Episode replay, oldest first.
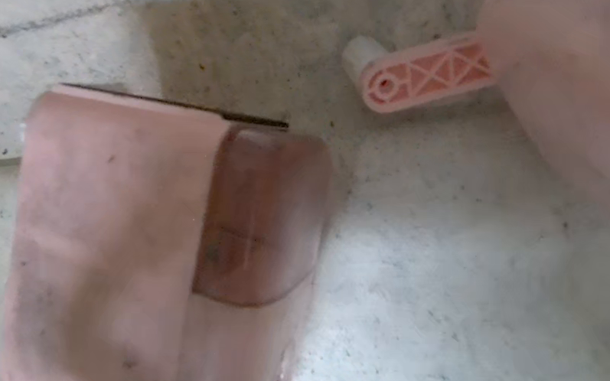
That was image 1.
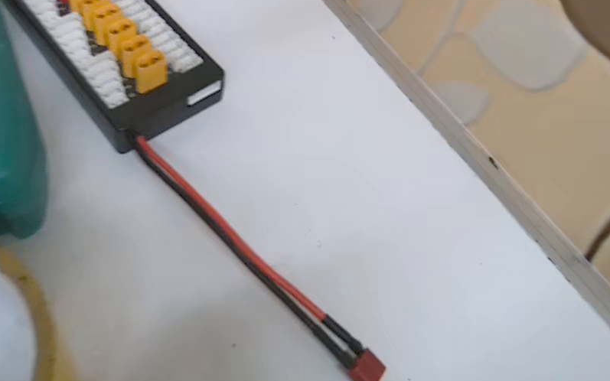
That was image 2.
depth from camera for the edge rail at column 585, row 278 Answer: Roughly 30.4cm.
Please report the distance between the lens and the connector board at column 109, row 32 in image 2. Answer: That's 26.4cm.
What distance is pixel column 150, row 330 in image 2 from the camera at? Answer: Roughly 20.9cm from the viewpoint.
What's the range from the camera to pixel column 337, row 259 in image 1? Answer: Estimated at 16.1cm.
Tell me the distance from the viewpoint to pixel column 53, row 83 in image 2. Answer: Depth: 26.9cm.
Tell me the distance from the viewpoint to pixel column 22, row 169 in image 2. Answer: 18.5cm from the camera.
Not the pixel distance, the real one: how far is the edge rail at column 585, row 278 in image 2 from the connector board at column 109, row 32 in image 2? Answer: About 28.1cm.
